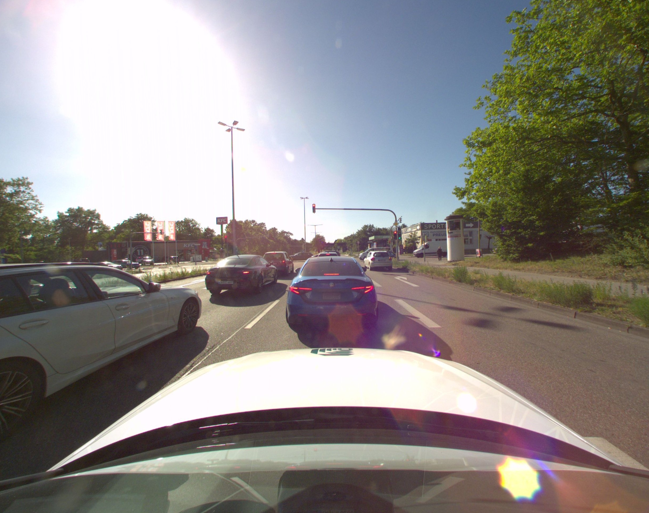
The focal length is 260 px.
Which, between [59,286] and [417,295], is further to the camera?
[417,295]

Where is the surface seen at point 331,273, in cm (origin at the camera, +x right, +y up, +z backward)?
(13, -31, -478)

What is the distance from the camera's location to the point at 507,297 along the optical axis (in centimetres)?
788

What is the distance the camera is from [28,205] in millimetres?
22703

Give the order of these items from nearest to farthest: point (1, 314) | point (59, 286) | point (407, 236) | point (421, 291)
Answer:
point (1, 314)
point (59, 286)
point (421, 291)
point (407, 236)

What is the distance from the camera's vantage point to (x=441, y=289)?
10.0m

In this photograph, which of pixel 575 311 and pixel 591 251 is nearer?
pixel 575 311

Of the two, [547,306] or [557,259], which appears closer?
[547,306]

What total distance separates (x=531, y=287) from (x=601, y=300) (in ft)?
5.59

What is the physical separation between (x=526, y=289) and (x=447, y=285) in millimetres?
3377

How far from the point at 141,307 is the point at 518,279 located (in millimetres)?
11575

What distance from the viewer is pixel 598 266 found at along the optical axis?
1028cm

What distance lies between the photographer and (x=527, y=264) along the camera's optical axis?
1355 centimetres

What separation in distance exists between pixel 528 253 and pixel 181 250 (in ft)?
258

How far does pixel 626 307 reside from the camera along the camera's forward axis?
469 cm

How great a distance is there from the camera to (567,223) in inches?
491

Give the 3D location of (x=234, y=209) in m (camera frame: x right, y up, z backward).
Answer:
(-9.13, 4.68, -26.08)

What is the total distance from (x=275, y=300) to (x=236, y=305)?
1.16 m

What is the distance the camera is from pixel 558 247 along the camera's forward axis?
13.6 metres

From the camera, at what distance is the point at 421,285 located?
11.1 meters

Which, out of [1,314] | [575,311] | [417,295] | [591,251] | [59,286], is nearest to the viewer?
[1,314]

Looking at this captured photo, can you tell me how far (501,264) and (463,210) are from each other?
71736mm

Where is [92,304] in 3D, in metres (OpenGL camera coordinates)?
(-2.73, -0.55, -3.09)
